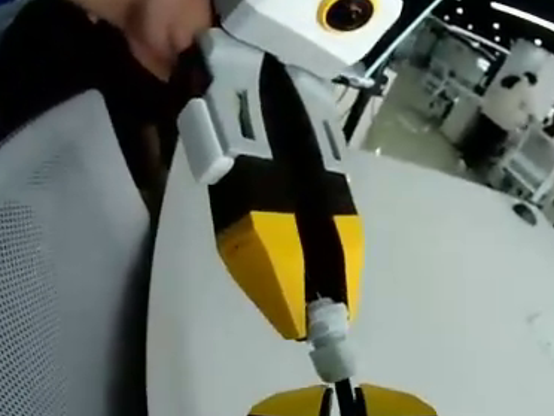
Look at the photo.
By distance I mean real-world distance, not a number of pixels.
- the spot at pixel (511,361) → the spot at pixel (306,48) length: 0.473 m
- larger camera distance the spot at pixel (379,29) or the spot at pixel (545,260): The spot at pixel (545,260)
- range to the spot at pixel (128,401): 0.204 m
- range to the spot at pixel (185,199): 0.396 m
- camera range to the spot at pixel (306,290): 0.116 m
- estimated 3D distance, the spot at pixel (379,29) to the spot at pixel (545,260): 0.839 m
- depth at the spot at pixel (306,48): 0.129 m
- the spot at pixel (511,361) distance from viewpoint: 0.319 m
